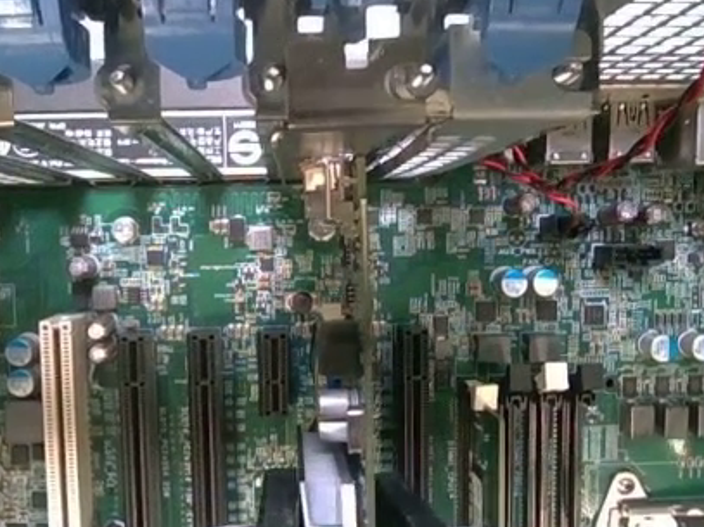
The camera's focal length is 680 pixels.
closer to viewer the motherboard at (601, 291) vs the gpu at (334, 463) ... The gpu.
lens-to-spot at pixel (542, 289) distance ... 0.204 metres.
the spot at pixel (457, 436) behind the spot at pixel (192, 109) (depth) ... 0.115 metres.
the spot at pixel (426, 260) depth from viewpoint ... 0.208 metres.
